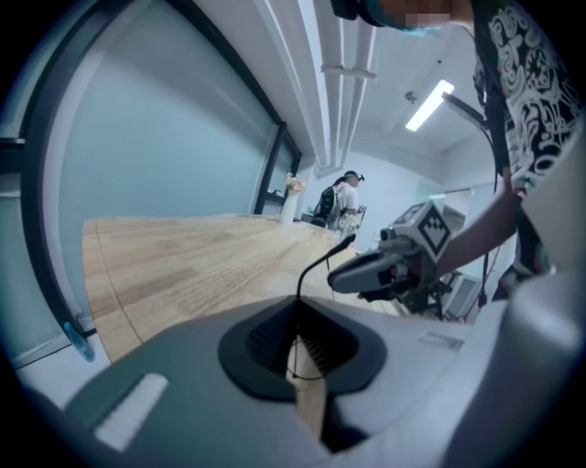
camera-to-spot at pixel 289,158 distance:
217 centimetres
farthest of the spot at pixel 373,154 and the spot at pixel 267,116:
the spot at pixel 373,154
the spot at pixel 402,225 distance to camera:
17 centimetres
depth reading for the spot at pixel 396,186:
285 centimetres
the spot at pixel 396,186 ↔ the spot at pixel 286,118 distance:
300 centimetres
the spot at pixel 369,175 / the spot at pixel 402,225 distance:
352 centimetres
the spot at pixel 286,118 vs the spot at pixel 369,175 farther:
the spot at pixel 369,175
